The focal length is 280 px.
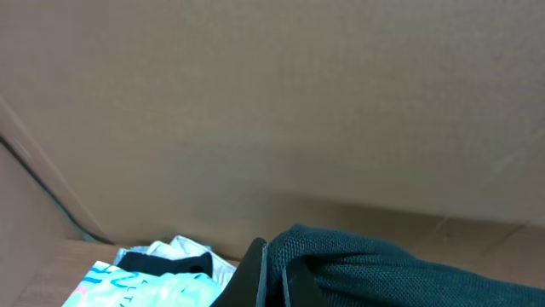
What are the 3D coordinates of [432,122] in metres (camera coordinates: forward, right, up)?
(0.329, 0.189, 0.038)

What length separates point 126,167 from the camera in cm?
46.1

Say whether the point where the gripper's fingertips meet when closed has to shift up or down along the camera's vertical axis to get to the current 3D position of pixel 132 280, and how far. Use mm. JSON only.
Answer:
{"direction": "down", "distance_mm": 176}

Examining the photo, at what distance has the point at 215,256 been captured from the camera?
599 mm

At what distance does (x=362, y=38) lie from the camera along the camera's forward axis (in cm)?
27.0

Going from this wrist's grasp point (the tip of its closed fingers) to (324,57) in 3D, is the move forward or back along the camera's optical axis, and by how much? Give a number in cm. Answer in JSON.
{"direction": "forward", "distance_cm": 19.3}

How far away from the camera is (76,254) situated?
2.102ft

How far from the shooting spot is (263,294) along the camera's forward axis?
6.6 centimetres

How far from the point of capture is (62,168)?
48.6cm

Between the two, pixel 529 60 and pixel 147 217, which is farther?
pixel 147 217

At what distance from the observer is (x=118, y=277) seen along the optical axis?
1.510 feet

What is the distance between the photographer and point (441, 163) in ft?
1.224

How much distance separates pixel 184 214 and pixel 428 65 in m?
0.473

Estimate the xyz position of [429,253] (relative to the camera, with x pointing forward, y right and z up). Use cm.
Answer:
(54.5, 31.0, -19.7)

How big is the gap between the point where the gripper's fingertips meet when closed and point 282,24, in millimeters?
239

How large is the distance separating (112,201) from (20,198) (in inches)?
6.95

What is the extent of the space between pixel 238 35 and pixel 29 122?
36.5cm

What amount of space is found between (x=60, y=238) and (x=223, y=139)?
549 millimetres

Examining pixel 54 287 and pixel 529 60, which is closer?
pixel 529 60

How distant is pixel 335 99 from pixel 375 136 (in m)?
0.080

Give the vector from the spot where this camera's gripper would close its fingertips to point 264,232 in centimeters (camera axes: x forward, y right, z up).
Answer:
(45.9, -1.8, -12.3)

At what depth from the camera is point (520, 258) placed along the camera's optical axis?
1.718ft

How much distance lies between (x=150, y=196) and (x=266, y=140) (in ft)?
0.902

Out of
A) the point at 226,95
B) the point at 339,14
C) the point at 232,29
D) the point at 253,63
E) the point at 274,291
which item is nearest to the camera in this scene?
the point at 274,291

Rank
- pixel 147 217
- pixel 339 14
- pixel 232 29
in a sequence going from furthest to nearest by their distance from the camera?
pixel 147 217, pixel 232 29, pixel 339 14

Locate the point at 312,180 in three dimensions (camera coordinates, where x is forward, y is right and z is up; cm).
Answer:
(42.8, 6.0, -4.0)

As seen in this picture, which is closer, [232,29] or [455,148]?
[232,29]
